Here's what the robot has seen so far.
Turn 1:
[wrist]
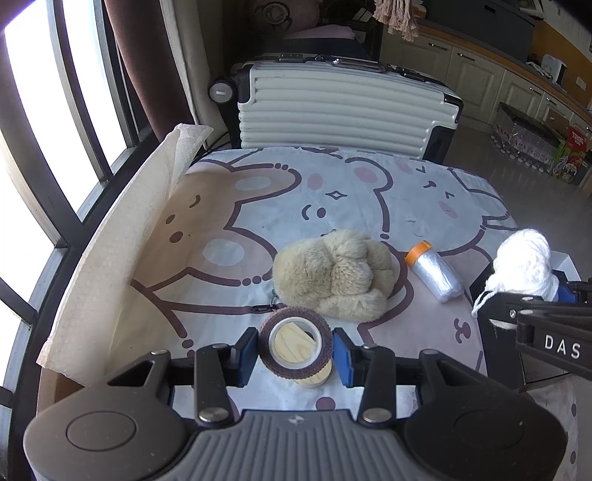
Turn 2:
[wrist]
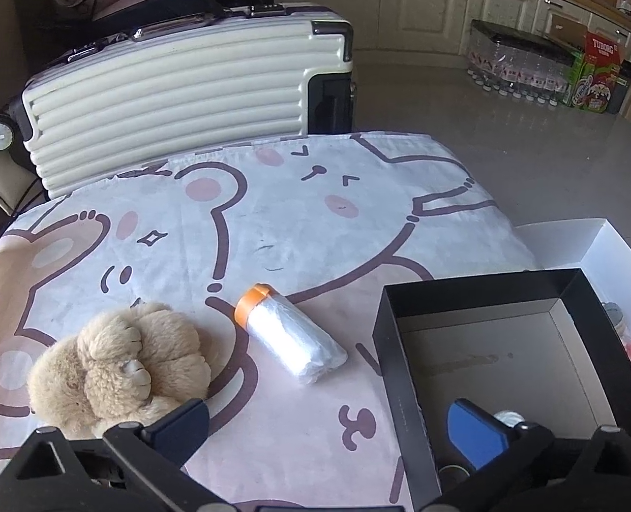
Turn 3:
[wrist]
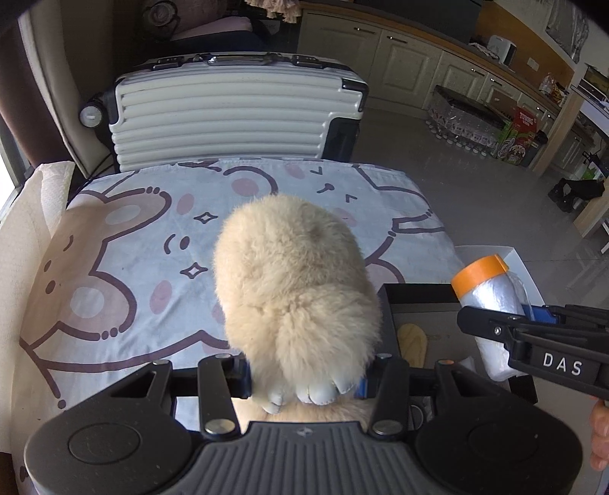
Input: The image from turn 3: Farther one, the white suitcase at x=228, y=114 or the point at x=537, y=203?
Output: the point at x=537, y=203
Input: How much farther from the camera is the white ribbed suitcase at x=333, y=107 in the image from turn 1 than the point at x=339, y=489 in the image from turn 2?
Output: 25.3 centimeters
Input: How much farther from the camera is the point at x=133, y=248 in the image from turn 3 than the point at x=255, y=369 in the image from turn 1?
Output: 6.6 centimeters
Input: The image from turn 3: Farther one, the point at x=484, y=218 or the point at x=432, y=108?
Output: the point at x=432, y=108
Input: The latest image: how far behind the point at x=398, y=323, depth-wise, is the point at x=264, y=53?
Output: 7.3 centimeters
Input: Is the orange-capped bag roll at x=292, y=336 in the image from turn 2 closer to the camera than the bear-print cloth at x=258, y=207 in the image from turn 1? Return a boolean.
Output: true
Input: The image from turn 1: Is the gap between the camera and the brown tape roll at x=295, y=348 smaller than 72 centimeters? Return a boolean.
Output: true
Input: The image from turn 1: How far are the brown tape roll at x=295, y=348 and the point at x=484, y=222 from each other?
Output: 45.3 centimeters
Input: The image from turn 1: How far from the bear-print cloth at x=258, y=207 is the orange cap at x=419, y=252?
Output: 26.5 centimeters
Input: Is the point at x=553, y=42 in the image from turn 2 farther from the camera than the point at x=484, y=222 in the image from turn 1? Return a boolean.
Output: true
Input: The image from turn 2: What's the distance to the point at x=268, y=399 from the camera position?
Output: 28.1 centimeters
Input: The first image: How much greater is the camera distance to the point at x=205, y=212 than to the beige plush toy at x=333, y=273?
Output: 14.9 centimeters
